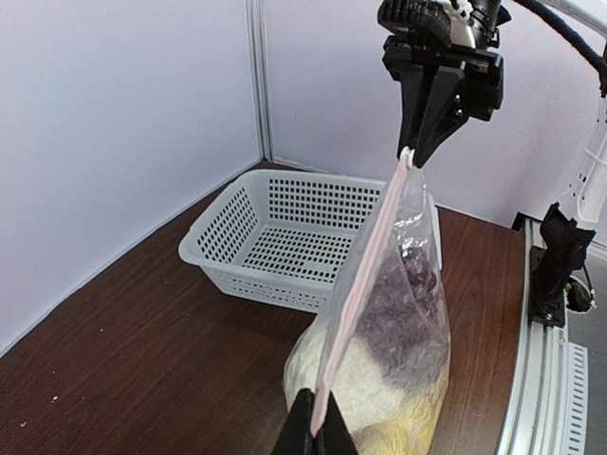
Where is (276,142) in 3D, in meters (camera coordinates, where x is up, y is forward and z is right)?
(0.275, 0.896, -0.103)

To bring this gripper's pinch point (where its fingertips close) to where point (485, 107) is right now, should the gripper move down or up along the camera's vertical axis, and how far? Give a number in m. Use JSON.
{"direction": "up", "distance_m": 0.163}

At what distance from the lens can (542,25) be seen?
15.90 inches

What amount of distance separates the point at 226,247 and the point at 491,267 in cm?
46.8

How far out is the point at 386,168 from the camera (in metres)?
0.77

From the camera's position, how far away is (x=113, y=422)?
0.31 m

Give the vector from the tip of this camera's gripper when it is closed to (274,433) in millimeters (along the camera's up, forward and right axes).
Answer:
(-171, 222, -44)

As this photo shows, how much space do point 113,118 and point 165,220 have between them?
0.26 meters

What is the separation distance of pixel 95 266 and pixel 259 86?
2.001 ft

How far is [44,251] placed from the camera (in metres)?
0.44

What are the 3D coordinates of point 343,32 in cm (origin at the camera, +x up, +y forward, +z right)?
(46.7, 62.5, 7.3)

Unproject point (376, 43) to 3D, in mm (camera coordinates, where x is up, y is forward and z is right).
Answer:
(427, 604, 141)

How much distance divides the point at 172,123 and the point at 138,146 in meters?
0.09

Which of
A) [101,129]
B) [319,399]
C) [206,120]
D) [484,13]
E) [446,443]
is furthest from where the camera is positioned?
[206,120]

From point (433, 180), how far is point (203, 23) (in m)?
0.65

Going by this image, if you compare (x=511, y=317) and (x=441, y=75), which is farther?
(x=511, y=317)

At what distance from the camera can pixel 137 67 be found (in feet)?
1.64

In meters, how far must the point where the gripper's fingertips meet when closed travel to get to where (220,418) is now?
0.31

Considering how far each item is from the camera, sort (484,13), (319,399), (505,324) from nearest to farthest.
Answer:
(319,399), (484,13), (505,324)

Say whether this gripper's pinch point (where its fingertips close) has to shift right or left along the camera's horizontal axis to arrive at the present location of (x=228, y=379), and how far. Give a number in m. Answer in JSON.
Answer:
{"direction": "left", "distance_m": 0.108}

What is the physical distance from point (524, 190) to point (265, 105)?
0.70 metres

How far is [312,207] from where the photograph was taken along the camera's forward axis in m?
0.59

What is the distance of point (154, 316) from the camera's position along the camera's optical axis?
452 mm

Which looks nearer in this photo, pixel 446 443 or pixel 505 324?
pixel 446 443

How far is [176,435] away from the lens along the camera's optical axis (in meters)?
0.30

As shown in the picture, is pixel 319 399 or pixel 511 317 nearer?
pixel 319 399

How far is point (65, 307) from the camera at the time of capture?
1.495 feet
